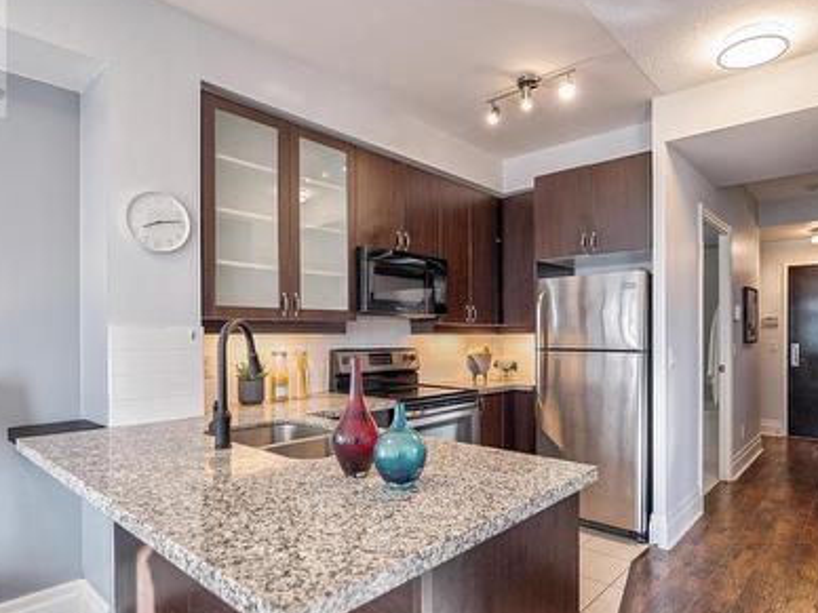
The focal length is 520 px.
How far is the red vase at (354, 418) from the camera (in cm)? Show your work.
Opposite edges: (361, 361), (338, 463)
Real size ≈ 25.2 cm
Apparent size = √((361 - 338)² + (463 - 361)²) = 105 px
Distance = focal length · real size / apparent size = 520 · 25.2 / 105 = 124.8 cm
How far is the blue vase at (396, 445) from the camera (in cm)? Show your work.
Opposite edges: (404, 405), (379, 475)
Real size ≈ 16.3 cm
Apparent size = √((404 - 379)² + (475 - 405)²) = 74 px
Distance = focal length · real size / apparent size = 520 · 16.3 / 74 = 114.5 cm
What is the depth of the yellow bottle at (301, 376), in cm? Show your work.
Opposite edges: (302, 348), (301, 398)
Real size ≈ 29.8 cm
Apparent size = √((302 - 301)² + (398 - 348)²) = 50 px
Distance = focal length · real size / apparent size = 520 · 29.8 / 50 = 309.9 cm
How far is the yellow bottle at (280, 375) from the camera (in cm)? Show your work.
Opposite edges: (279, 349), (279, 401)
Real size ≈ 29.4 cm
Apparent size = 401 - 349 = 52 px
Distance = focal length · real size / apparent size = 520 · 29.4 / 52 = 294.0 cm
